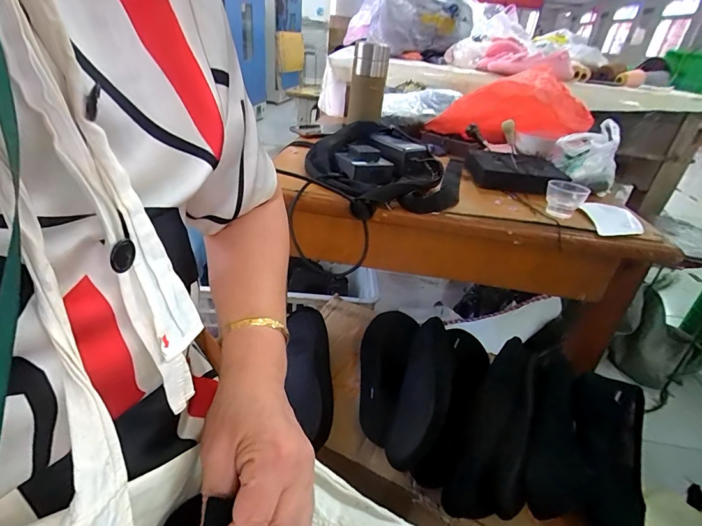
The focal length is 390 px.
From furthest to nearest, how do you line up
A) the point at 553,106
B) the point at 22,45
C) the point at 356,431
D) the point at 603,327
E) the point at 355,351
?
the point at 603,327, the point at 553,106, the point at 355,351, the point at 356,431, the point at 22,45

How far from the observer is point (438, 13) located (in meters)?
1.311

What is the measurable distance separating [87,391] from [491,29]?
7.387 feet

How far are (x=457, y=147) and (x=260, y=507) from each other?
2.473ft

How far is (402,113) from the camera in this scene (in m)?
0.940

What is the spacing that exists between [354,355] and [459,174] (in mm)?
379

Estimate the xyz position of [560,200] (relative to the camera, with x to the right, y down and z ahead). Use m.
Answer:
(0.311, -0.093, 0.577)

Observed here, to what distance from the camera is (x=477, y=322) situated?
3.597 ft

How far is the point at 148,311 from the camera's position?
0.189 metres

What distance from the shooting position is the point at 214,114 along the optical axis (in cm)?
22.4

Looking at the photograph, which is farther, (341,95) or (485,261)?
(341,95)

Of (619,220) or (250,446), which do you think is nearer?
(250,446)

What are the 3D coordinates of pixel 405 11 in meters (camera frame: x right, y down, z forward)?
(0.181, -0.836, 1.289)

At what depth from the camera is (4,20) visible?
0.431 feet

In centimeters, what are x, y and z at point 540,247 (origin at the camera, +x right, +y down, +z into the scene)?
(27.2, -2.2, 55.6)

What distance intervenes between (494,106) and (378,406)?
0.641 meters

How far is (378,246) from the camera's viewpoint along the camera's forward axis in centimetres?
59.4

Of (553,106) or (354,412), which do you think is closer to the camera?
(354,412)

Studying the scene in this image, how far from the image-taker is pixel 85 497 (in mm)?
166

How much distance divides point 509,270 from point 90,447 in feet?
1.810

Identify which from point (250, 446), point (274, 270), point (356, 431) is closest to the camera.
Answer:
point (250, 446)

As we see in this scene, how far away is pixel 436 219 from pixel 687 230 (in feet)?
2.781

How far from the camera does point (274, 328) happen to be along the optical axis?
0.331 meters
